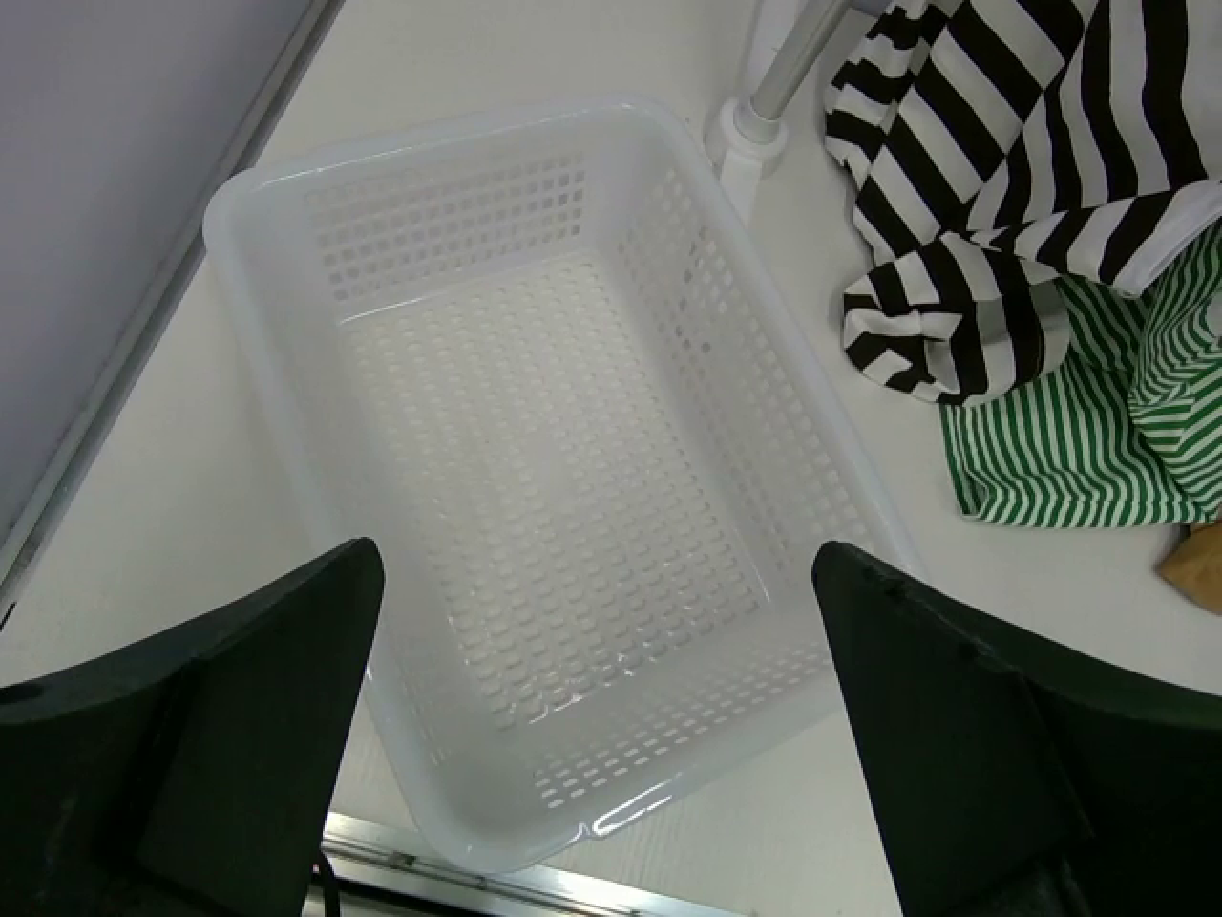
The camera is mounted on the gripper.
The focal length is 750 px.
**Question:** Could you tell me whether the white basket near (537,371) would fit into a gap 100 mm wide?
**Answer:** No

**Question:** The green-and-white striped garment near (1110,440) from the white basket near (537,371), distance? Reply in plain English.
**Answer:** Going straight from the green-and-white striped garment near (1110,440) to the white basket near (537,371) covers 383 mm.

